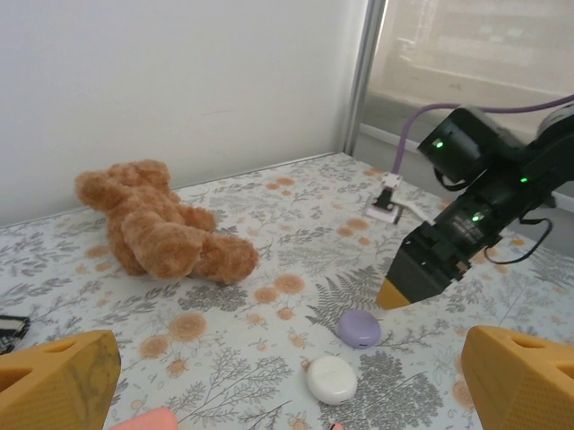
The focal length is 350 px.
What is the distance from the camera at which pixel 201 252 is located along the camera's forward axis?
0.439 meters

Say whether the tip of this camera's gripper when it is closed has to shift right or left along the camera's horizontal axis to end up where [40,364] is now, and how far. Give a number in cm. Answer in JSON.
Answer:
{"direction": "left", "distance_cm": 5.2}

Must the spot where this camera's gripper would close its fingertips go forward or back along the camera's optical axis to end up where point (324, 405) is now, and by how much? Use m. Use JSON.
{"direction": "forward", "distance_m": 0.246}

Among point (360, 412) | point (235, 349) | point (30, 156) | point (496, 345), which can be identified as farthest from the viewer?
point (30, 156)

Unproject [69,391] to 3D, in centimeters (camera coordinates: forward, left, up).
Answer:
(7.5, 4.6, -3.8)

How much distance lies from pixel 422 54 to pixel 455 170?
0.632 meters

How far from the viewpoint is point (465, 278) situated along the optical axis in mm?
536

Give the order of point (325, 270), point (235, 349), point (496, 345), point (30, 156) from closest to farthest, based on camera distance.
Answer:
point (496, 345) → point (235, 349) → point (325, 270) → point (30, 156)

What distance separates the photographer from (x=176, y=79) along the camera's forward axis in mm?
646

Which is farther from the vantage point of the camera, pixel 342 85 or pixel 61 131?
pixel 342 85

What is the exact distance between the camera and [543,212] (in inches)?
28.78

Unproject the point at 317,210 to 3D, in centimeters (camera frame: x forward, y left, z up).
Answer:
(67.5, -6.6, 0.8)

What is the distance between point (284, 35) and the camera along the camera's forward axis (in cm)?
75.2

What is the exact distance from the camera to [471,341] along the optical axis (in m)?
0.091

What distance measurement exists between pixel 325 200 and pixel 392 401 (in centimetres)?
42.6

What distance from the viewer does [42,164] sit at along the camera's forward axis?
1.864ft

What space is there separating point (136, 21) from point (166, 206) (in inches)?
12.39

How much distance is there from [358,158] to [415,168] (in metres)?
0.176

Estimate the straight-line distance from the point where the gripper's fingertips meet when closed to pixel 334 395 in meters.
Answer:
0.277

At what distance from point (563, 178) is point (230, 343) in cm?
35.7

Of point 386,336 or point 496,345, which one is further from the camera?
point 386,336

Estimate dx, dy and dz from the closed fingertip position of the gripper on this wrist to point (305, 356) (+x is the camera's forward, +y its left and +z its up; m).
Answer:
(0.292, -0.022, -0.120)

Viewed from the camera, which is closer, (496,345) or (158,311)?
(496,345)

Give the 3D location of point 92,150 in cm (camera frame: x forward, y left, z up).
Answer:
(60.9, 33.0, 11.2)

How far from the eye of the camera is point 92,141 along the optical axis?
602 millimetres

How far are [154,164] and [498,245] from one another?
60.7 centimetres

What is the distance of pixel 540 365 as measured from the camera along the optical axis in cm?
6.8
